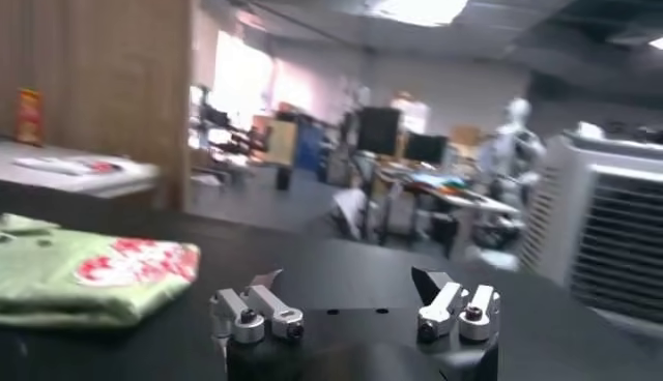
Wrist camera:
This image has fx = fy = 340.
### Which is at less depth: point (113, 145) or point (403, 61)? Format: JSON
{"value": "point (113, 145)"}

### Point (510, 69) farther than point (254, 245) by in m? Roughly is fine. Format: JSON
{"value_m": 5.6}

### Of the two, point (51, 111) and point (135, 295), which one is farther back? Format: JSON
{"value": "point (51, 111)"}

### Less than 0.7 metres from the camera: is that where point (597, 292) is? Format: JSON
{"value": false}

